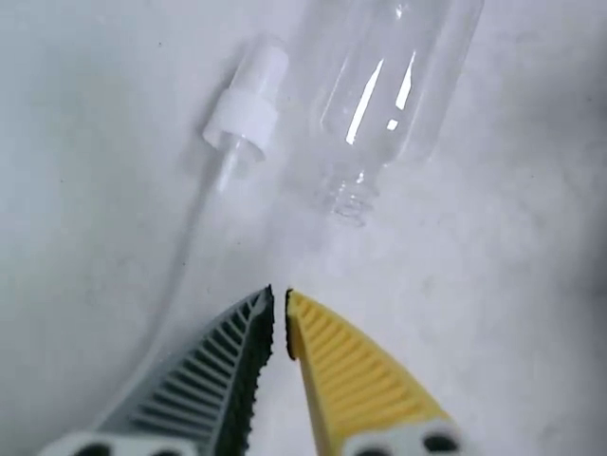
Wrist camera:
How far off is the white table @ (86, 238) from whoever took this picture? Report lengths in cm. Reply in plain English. In camera coordinates, the white table @ (86, 238) has a depth of 16.2 centimetres.
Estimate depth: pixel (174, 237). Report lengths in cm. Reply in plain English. From where the picture was taken, pixel (174, 237) is about 16.1 centimetres away.
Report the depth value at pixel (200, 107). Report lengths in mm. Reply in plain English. Pixel (200, 107) has a depth from the camera of 172 millimetres.
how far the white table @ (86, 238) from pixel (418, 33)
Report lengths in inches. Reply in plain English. The white table @ (86, 238) and pixel (418, 33) are 6.0 inches apart.
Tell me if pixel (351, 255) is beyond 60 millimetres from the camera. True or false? True
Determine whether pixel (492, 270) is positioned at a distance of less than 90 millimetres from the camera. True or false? False
